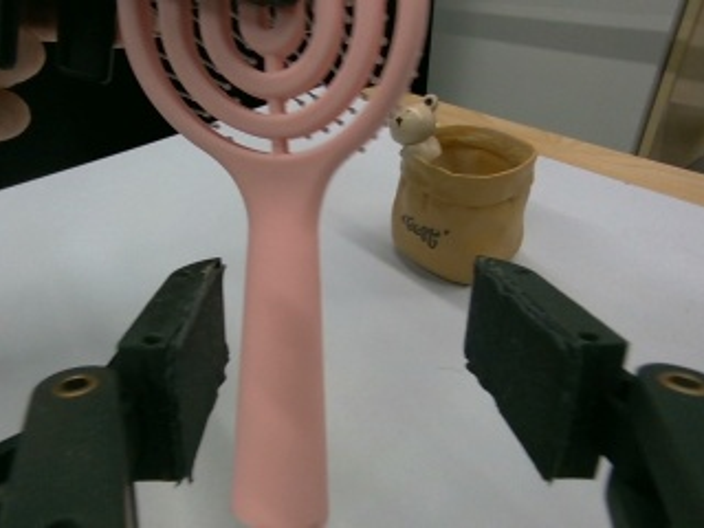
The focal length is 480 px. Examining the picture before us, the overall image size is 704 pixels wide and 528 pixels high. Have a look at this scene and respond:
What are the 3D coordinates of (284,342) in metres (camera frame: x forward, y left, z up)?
(0.127, 0.018, -0.021)

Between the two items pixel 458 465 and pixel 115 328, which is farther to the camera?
pixel 115 328

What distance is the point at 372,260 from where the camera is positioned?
33.4 cm

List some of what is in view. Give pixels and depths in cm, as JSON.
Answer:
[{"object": "small tan sack-shaped pouch", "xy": [460, 203], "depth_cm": 27.4}]

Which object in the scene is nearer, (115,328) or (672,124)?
(115,328)

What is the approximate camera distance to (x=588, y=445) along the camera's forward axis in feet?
0.250

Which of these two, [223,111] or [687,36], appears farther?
[687,36]

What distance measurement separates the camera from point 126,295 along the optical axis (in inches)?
12.41

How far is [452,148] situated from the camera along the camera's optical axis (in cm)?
32.4

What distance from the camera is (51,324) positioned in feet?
0.967

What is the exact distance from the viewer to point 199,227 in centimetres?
38.1

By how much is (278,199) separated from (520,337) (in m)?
0.069

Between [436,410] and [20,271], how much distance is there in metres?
0.319

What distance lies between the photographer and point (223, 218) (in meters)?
0.390

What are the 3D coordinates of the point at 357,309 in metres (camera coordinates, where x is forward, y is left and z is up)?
(0.296, -0.003, -0.028)

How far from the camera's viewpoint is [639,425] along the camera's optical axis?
67 mm

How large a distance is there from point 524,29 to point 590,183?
1.188 metres

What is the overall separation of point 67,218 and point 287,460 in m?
0.372
